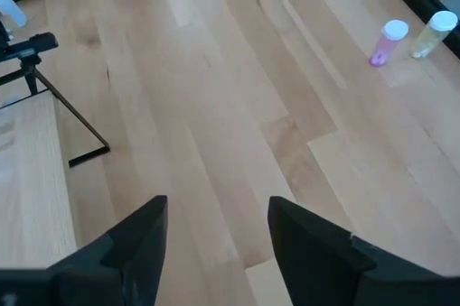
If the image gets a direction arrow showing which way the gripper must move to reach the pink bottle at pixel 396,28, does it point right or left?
Right
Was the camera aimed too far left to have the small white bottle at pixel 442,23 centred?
Yes
